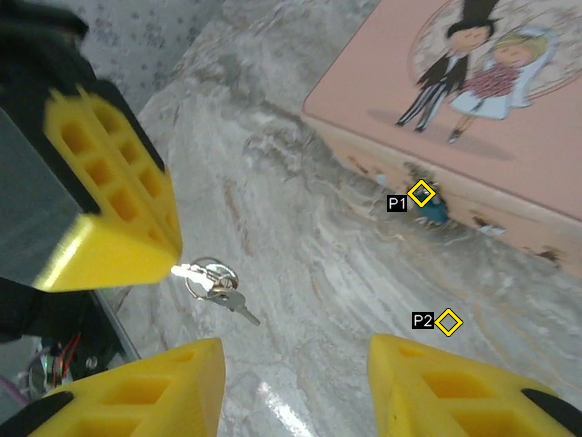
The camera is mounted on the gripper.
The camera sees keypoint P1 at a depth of 25.1 cm.
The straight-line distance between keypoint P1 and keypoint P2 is 9.6 cm.
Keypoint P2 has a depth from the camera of 25.6 cm.
